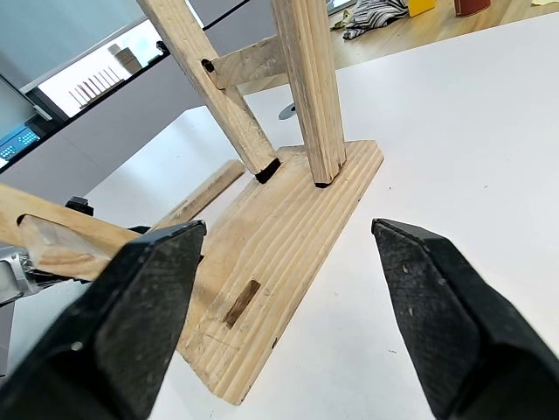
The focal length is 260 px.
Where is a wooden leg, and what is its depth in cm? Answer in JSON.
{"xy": [301, 19], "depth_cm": 17.1}
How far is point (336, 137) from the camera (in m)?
0.235
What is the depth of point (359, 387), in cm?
14.5
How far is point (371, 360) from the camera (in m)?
0.150
